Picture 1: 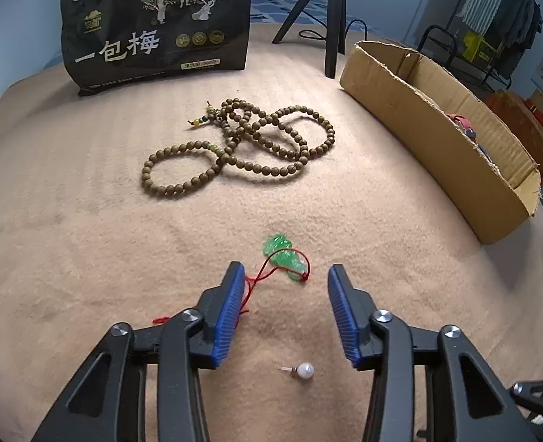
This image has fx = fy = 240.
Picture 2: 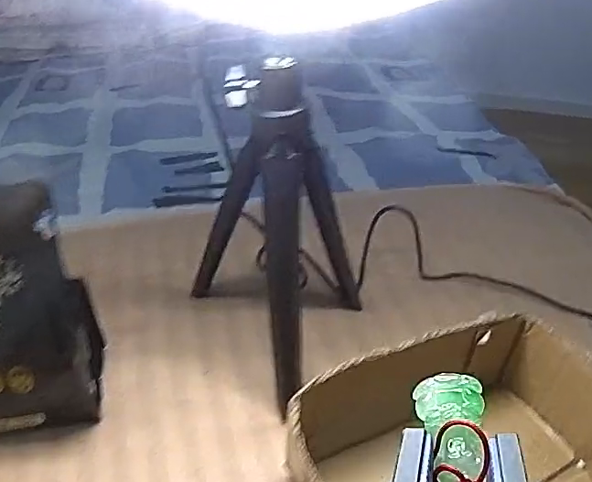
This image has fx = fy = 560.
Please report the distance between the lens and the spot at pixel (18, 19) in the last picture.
The camera sees the spot at pixel (18, 19) in the last picture at a depth of 86.7 cm.
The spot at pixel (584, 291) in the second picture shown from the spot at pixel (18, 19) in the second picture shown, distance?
The Euclidean distance from the spot at pixel (584, 291) in the second picture shown to the spot at pixel (18, 19) in the second picture shown measures 97.7 cm.
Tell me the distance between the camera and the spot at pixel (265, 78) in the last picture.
From the lens, the spot at pixel (265, 78) in the last picture is about 28.2 cm away.
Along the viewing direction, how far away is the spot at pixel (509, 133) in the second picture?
The spot at pixel (509, 133) in the second picture appears at a camera distance of 162.2 cm.
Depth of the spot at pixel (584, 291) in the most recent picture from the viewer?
The camera sees the spot at pixel (584, 291) in the most recent picture at a depth of 44.4 cm.
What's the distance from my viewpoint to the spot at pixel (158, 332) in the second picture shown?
Measured from the camera, the spot at pixel (158, 332) in the second picture shown is 38.2 cm away.
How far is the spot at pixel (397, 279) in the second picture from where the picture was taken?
By my estimate, the spot at pixel (397, 279) in the second picture is 44.6 cm from the camera.
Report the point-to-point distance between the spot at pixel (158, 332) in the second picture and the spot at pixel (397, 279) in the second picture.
A straight line from the spot at pixel (158, 332) in the second picture to the spot at pixel (397, 279) in the second picture would be 19.2 cm long.
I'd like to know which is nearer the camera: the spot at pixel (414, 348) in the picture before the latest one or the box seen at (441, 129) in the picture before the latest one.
Comparing the spot at pixel (414, 348) in the picture before the latest one and the box seen at (441, 129) in the picture before the latest one, the smaller distance from the camera belongs to the spot at pixel (414, 348) in the picture before the latest one.
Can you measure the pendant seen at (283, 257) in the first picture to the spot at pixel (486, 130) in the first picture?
The direct distance between the pendant seen at (283, 257) in the first picture and the spot at pixel (486, 130) in the first picture works out to 33.6 cm.
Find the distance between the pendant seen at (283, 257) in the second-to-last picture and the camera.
The pendant seen at (283, 257) in the second-to-last picture is at a depth of 14.6 cm.
